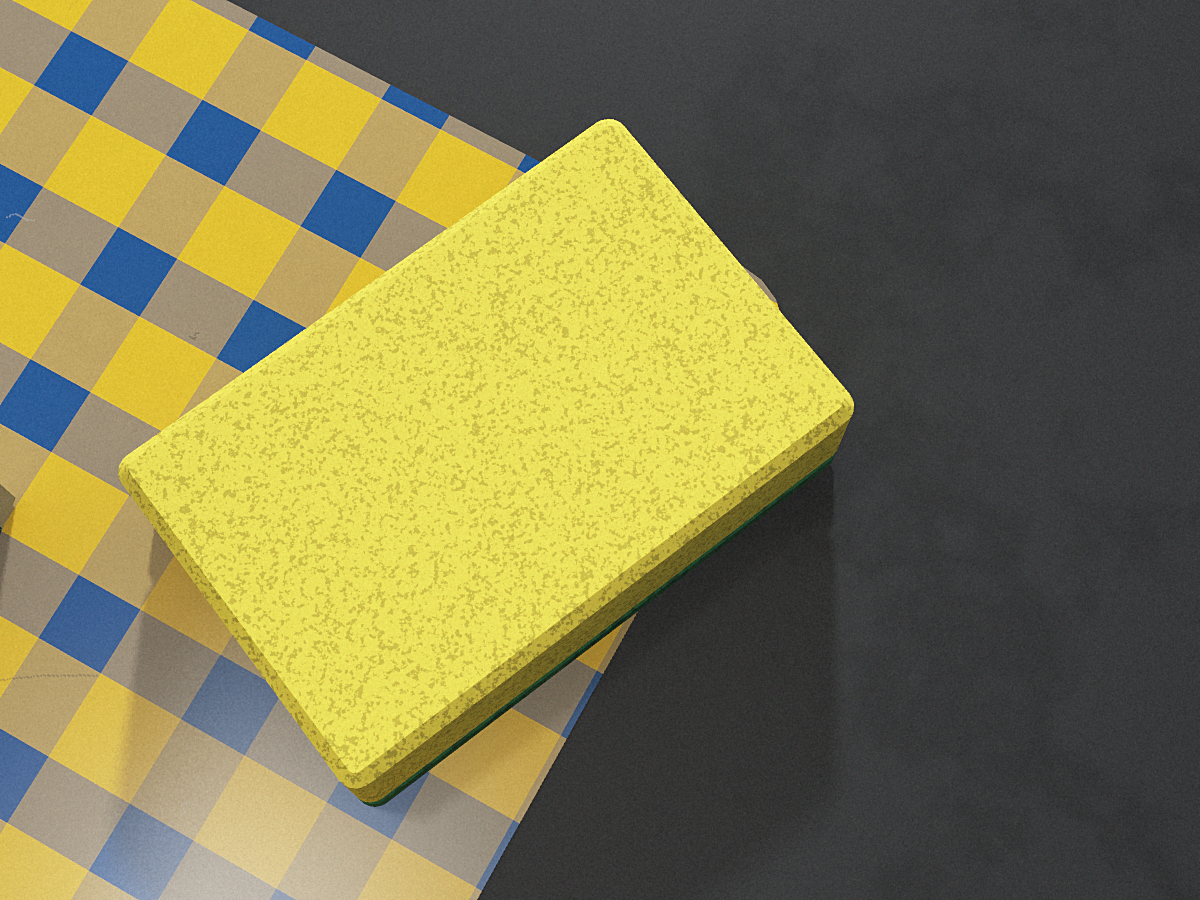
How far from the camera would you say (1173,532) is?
1.111 ft

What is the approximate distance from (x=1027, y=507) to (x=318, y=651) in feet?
0.40

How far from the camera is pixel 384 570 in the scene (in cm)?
30.5

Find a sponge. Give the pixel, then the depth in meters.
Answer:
(489,459), 0.310 meters

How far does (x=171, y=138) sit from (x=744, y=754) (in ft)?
0.48

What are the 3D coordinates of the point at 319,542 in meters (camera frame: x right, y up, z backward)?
(-0.042, -0.014, -0.306)

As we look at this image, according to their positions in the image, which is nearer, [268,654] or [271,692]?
[268,654]

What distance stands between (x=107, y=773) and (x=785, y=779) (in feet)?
0.36

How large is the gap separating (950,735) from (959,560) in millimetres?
29

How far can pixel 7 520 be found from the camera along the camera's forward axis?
13.31 inches

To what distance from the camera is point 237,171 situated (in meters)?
0.35

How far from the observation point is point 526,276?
0.32 metres

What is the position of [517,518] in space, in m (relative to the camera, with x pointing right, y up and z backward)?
(-0.012, -0.010, -0.308)

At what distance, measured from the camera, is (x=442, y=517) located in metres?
0.31

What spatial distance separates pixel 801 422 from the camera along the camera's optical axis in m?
0.31

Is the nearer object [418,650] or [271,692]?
[418,650]

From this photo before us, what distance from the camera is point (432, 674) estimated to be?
30.1 cm
